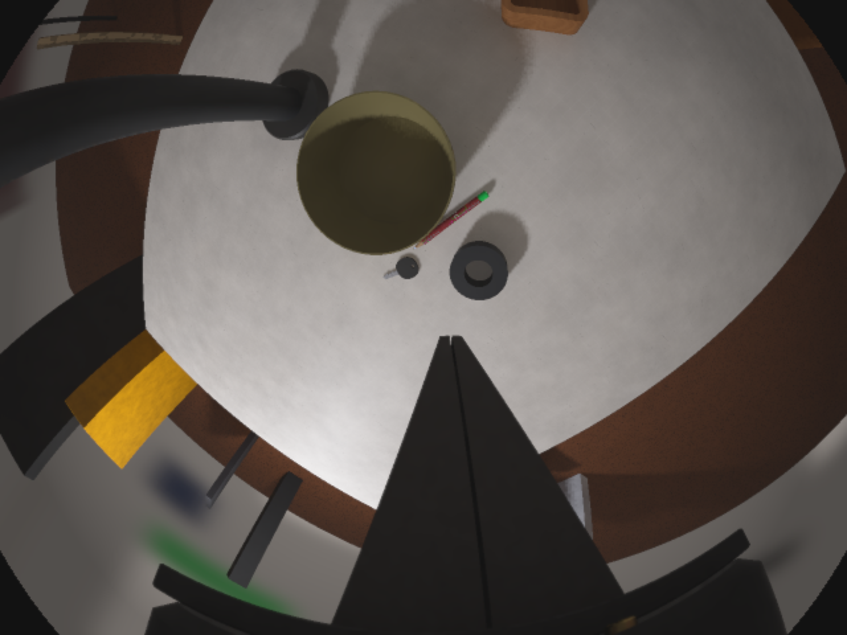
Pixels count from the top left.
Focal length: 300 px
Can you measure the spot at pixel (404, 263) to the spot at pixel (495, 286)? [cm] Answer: 11.1
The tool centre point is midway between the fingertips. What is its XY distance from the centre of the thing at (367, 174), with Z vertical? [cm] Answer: 11.3
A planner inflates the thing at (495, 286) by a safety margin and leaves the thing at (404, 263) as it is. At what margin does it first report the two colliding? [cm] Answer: 3.9
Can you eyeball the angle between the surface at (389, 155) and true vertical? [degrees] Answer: 90
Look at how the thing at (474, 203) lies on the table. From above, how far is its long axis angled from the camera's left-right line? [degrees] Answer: 41
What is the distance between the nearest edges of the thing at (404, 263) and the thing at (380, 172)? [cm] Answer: 3.7
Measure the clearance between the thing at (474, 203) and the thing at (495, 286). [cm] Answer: 2.7
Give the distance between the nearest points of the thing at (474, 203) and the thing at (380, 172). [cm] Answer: 1.7
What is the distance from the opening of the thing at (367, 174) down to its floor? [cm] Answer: 6.0
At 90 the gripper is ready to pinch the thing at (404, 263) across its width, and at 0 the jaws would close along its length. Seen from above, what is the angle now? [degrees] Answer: 25
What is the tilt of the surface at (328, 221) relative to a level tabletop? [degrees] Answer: 81
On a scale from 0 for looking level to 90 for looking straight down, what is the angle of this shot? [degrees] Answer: 57
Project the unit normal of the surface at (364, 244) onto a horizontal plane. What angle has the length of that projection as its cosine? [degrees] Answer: 8
